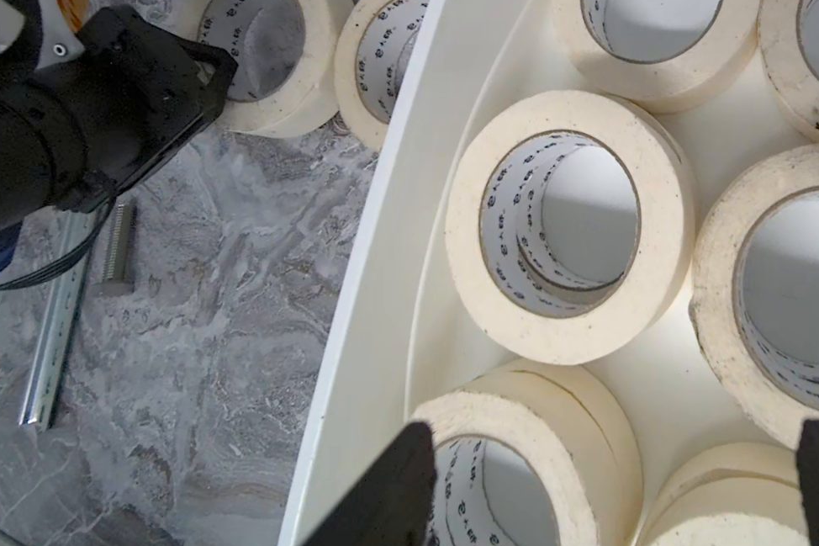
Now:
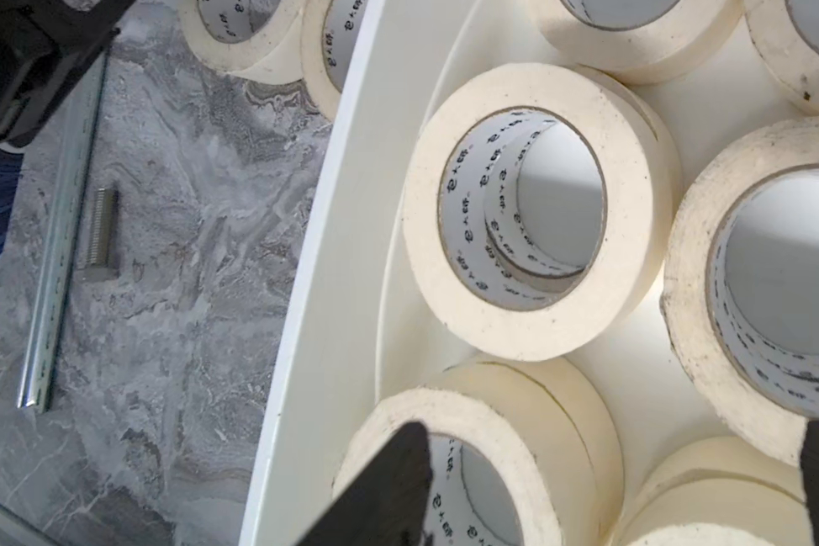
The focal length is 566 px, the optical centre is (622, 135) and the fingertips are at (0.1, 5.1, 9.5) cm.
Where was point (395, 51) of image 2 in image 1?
[441, 77]
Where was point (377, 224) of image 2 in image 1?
[416, 238]
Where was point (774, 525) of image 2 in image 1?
[795, 515]
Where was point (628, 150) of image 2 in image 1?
[661, 170]
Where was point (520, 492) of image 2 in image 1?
[556, 488]
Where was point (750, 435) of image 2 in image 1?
[774, 429]
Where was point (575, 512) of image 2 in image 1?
[606, 509]
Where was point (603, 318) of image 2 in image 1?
[636, 324]
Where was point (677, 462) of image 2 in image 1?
[697, 464]
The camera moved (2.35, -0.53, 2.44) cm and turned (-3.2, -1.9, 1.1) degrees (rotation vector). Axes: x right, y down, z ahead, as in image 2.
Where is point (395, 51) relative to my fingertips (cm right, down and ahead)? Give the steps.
Same point in image 1: (441, 77)
Lens distortion: small
Corrected for the turn = (441, 77) rotated by (3.2, 1.9, -1.1) degrees = (459, 49)
Parallax in x = 459 − 395 = 64 px
Pixels from centre = 459 − 622 = -163 px
Depth = (focal length × move right − pixels from centre × move ahead) / parallax = (566 × 2.35 − (-163) × 2.44) / 64 = (1330.1 − (-397.72)) / 64 = 1727.82 / 64 = 27.0 cm
Right of the camera ≈ -10.8 cm
Down from the camera ≈ -3.7 cm
From the fingertips = (right, down, depth) − fingertips = (-10.8, -3.7, 27.0) − (0.1, 5.1, 9.5) = (-10.9, -8.8, 17.5) cm
Between the fingers? no
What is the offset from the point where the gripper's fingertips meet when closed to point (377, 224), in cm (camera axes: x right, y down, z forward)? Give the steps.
Same point in image 1: (416, 238)
Lens distortion: small
Corrected for the turn = (416, 238) rotated by (3.2, 1.9, -1.1) degrees = (440, 208)
Parallax in x = 440 − 377 = 63 px
Pixels from centre = 440 − 622 = -182 px
Depth = (focal length × move right − pixels from centre × move ahead) / parallax = (566 × 2.35 − (-182) × 2.44) / 63 = (1330.1 − (-444.08)) / 63 = 1774.18 / 63 = 28.2 cm
Right of the camera ≈ -12.1 cm
Down from the camera ≈ 4.1 cm
From the fingertips = (right, down, depth) − fingertips = (-12.1, 4.1, 28.2) − (0.1, 5.1, 9.5) = (-12.2, -1.0, 18.7) cm
Between the fingers? no
